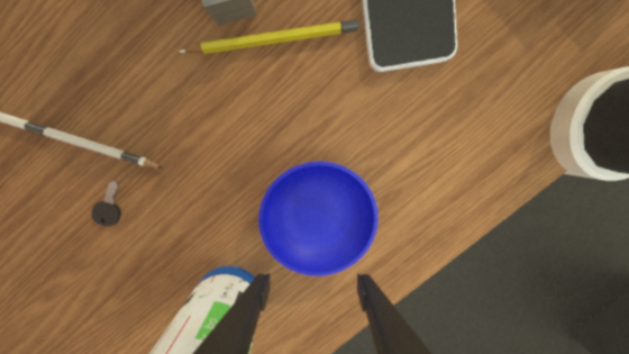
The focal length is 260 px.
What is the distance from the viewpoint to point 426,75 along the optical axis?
213 mm

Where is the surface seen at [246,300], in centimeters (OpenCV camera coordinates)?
(-3.7, 6.8, 14.1)

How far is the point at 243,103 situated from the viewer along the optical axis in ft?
0.690

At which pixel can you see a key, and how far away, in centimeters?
(107, 208), 21.6 centimeters

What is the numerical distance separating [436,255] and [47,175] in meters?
0.339

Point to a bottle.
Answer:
(192,325)

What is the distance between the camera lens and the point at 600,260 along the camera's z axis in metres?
1.291

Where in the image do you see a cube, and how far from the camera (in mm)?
[227, 0], 171 mm

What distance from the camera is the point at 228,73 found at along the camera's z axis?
206 mm

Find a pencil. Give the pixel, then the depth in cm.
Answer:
(274, 37), 19.7 cm

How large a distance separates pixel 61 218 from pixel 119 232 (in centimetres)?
4.7

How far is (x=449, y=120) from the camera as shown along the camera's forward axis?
219 millimetres

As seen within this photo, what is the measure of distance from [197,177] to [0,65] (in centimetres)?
16.1

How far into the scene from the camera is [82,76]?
20.3cm

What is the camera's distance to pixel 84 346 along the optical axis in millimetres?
239

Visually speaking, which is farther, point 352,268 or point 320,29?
point 352,268

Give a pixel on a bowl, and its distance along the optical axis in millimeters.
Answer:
(318, 218), 224 millimeters

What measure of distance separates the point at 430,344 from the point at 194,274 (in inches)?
60.39

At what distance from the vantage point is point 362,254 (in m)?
0.208

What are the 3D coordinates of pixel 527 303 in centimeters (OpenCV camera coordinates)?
(110.4, 65.9, 131.6)

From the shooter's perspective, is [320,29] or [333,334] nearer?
[320,29]
